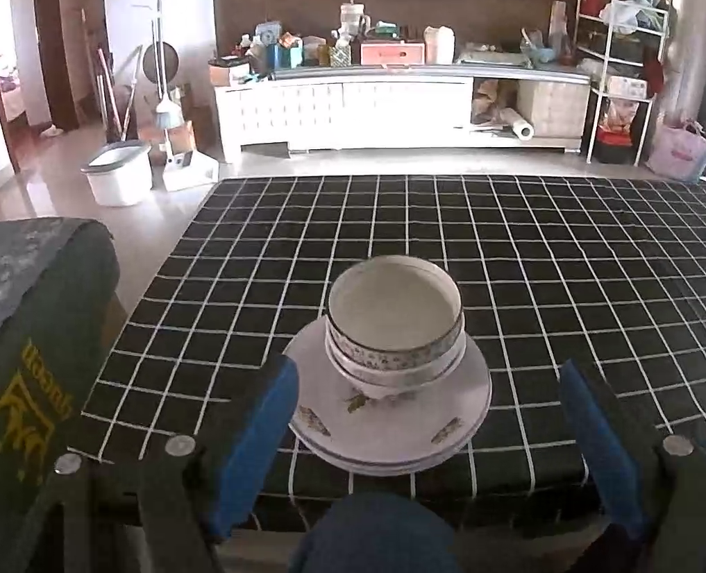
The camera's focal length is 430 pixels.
Q: Is the point at (91, 69) or the cluttered low cabinet at (400, 106) the nearer one?
A: From the camera's viewpoint, the closer of the point at (91, 69) and the cluttered low cabinet at (400, 106) is the cluttered low cabinet at (400, 106).
Q: Quick one: the checked-cloth desk at (559, 252) or the mop bucket at (119, 173), which is farther out from the camera?
A: Checking the mop bucket at (119, 173) against the checked-cloth desk at (559, 252), the farther from the camera turns out to be the mop bucket.
Q: Which one is less deep in the scene, the point at (418, 254) or the point at (698, 378)?
A: In the depth comparison of the point at (418, 254) and the point at (698, 378), the closer one is the point at (698, 378).
Q: distance from camera to the point at (563, 195)? A rough figure will do.
A: The depth of the point at (563, 195) is 668 millimeters.
Q: which is deeper the point at (499, 256) or the point at (684, 352)
A: Between the point at (499, 256) and the point at (684, 352), the one lying at greater depth is the point at (499, 256).
